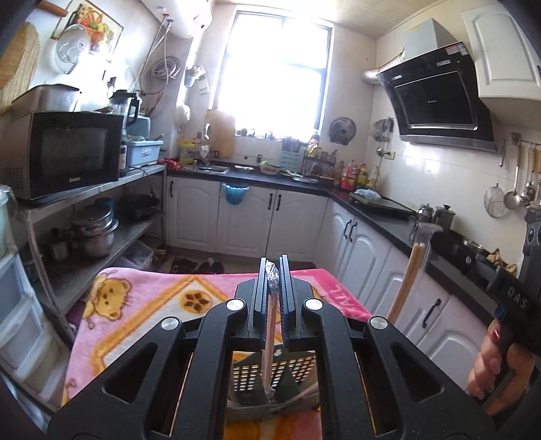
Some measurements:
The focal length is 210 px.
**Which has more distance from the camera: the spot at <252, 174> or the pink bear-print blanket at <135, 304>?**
The more distant is the spot at <252, 174>.

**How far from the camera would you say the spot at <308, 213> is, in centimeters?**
It's 161.0 centimeters away.

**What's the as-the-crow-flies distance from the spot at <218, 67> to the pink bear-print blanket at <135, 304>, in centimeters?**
Roughly 213.6 centimeters.

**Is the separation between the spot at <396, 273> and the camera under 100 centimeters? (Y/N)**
Y

